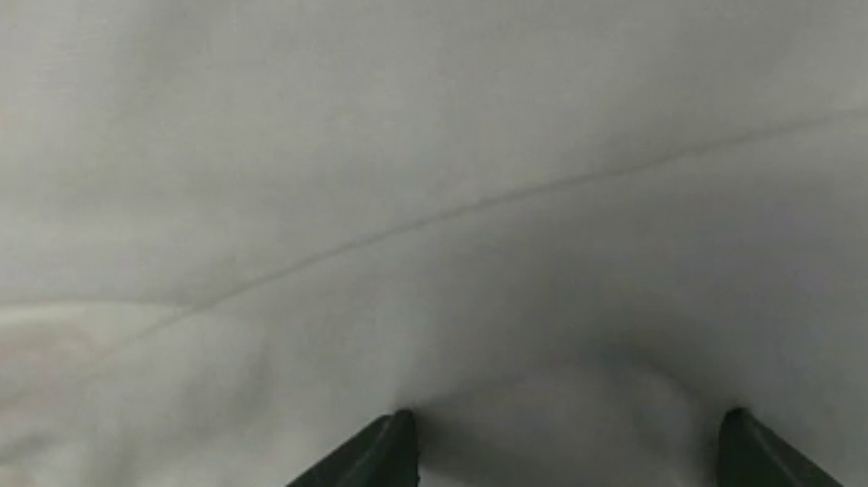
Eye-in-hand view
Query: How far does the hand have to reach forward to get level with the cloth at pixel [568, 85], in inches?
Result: 1.1
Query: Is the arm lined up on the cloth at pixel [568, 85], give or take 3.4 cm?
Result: No.
